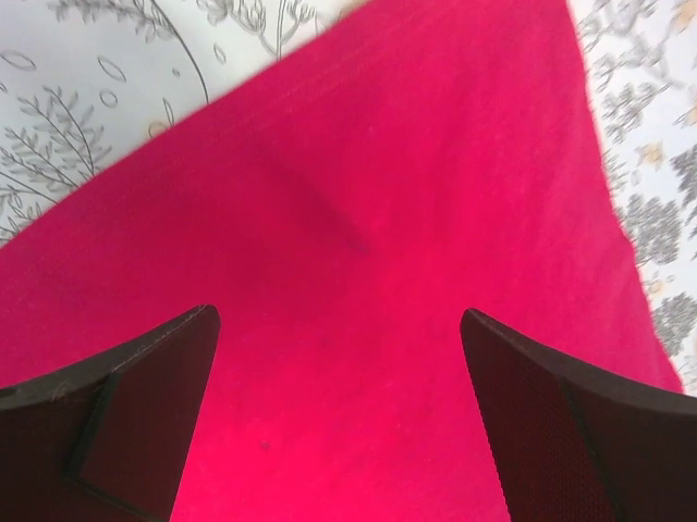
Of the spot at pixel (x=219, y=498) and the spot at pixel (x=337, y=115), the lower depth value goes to the spot at pixel (x=337, y=115).
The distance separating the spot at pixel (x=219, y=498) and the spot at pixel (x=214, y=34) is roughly 23.8 cm.
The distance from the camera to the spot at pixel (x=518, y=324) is 26.9 cm.
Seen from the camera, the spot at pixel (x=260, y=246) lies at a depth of 20.8 cm.
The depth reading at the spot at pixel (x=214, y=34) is 17.5 cm.
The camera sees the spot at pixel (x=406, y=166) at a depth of 21.7 cm.
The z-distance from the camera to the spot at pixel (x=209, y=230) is 19.9 cm.
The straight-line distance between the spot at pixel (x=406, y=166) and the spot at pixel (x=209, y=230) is 10.2 cm.
